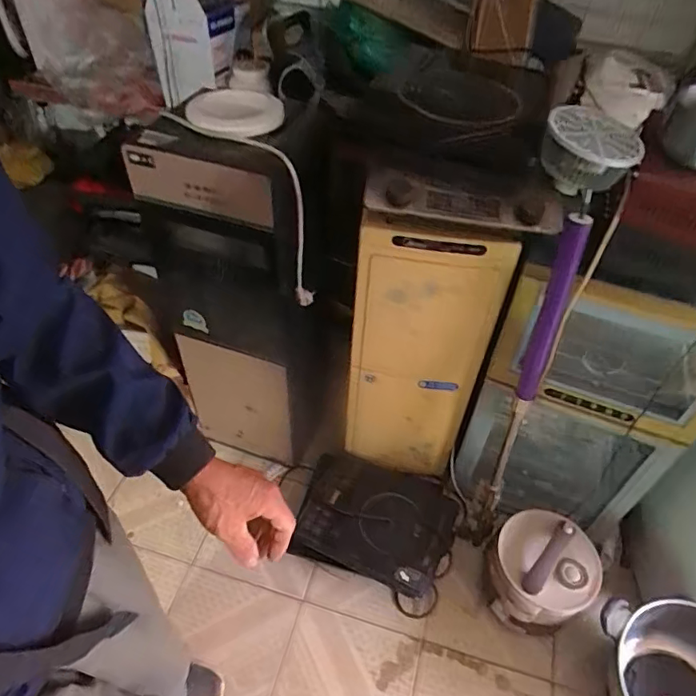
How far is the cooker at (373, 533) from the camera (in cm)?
137.6
